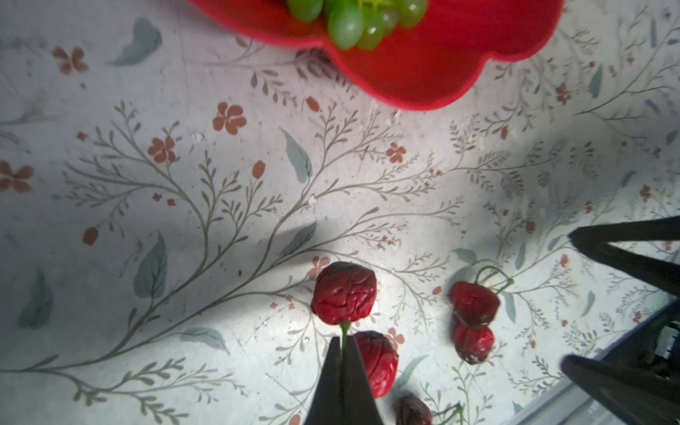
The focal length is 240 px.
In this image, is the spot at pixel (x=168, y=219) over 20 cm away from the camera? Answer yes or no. No
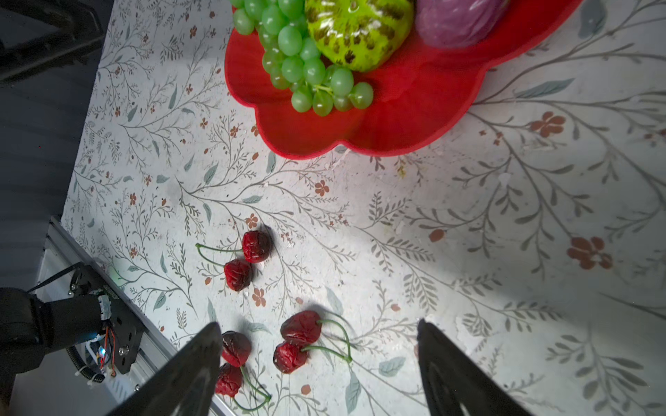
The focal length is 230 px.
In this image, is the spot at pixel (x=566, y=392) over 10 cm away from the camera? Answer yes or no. Yes
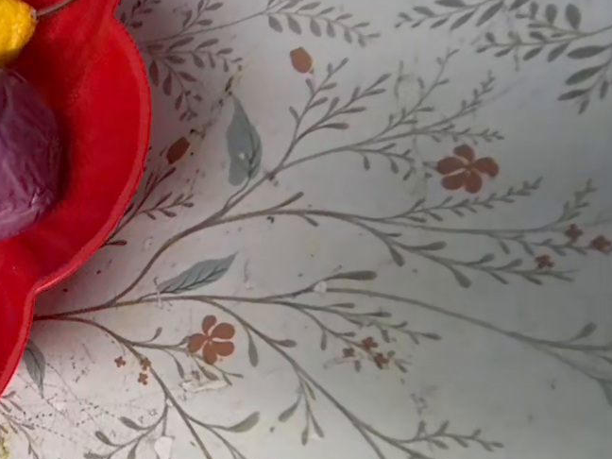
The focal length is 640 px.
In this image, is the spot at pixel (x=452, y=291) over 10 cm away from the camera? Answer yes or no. Yes
